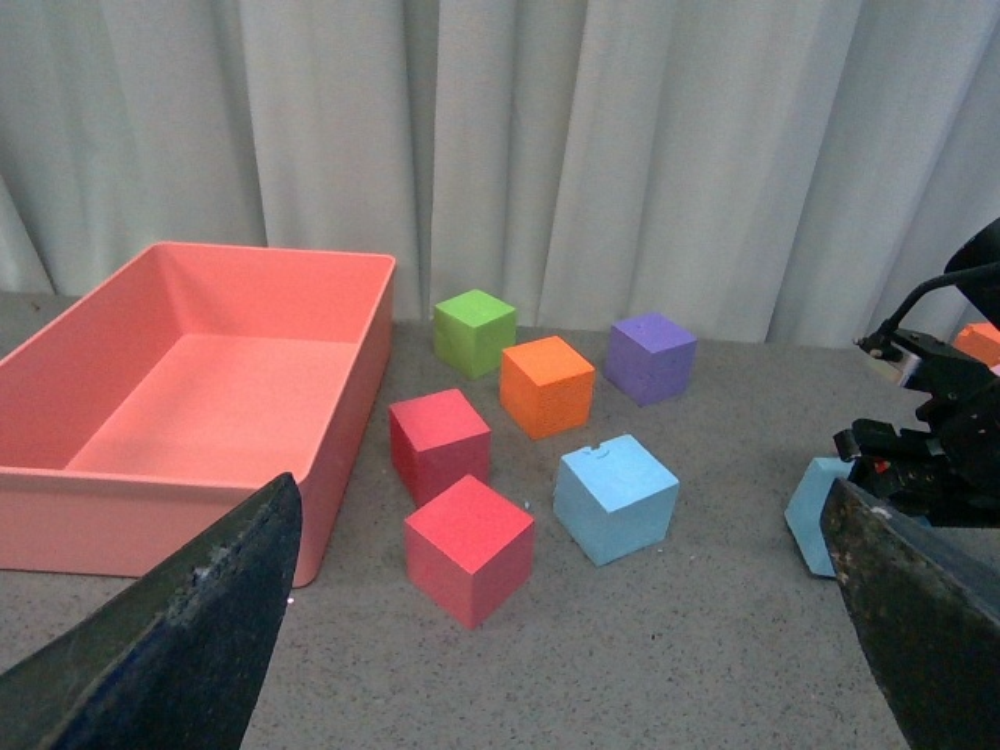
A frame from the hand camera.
Does nudging the purple cube at pixel [650, 352] toward the left edge of the picture mean closing in on the pink cube at pixel [471, 539] sideways?
A: no
B: yes
Answer:
B
On a mirror-reversed display of this view, which side of the purple cube at pixel [650, 352] would the pink cube at pixel [471, 539] show up on, left or right?
A: right
B: left
Answer:
A
If an ultrasonic sensor beside the lens pinged both, which echo would return last: the pink cube at pixel [471, 539] or the purple cube at pixel [650, 352]?
A: the purple cube
B: the pink cube
Answer:
A
